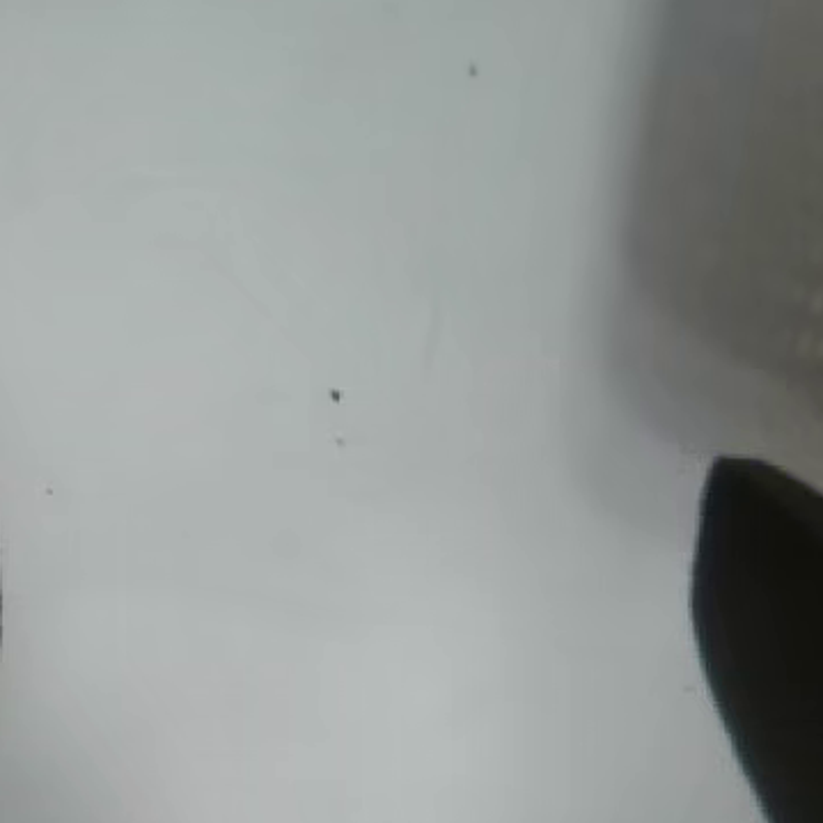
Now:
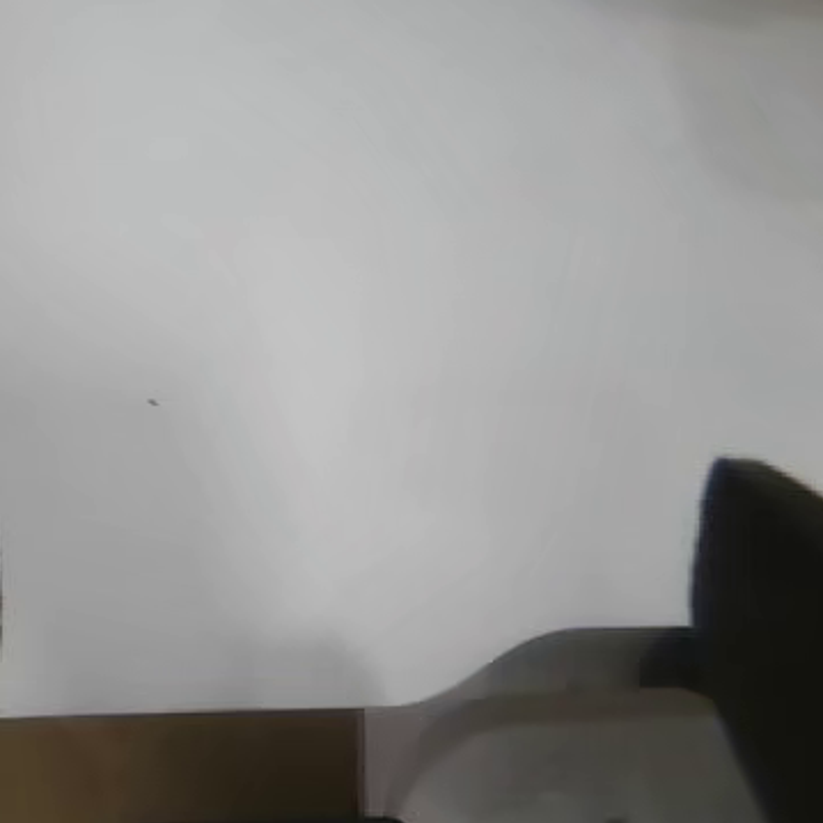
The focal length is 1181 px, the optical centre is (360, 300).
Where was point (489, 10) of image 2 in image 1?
[489, 541]
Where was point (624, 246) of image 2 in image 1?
[613, 783]
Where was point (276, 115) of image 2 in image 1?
[210, 640]
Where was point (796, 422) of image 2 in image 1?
out of view
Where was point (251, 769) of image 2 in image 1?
out of view
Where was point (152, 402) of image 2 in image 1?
out of view
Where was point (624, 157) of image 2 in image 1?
[630, 698]
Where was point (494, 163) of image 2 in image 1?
[471, 698]
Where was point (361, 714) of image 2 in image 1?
out of view
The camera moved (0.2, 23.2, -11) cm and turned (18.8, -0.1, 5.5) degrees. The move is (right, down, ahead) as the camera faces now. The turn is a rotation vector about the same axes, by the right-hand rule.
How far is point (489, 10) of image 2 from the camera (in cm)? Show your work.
In image 1: (489, 541)
Lens distortion: small
With the camera's turn undone = (489, 541) rotated by (-18.8, 0.1, -5.5) degrees = (554, 974)
Shift in y = 974 - 10 = 964 px
Pixels from centre = 974 - 300 = 674 px
Depth = (focal length · move down - pixels from centre · move ahead) / shift = (1181 · 23.2 - 674 · (-11)) / 964 = (27399.2 - (-7414)) / 964 = 34813.2 / 964 = 36.1 cm
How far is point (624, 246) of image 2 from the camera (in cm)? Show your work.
In image 1: (613, 783)
Lens distortion: small
With the camera's turn undone = (613, 783) rotated by (-18.8, 0.1, -5.5) degrees = (748, 1291)
Shift in y = 1291 - 246 = 1045 px
Pixels from centre = 1291 - 300 = 991 px
Depth = (focal length · move down - pixels from centre · move ahead) / shift = (1181 · 23.2 - 991 · (-11)) / 1045 = (27399.2 - (-10901)) / 1045 = 38300.2 / 1045 = 36.7 cm
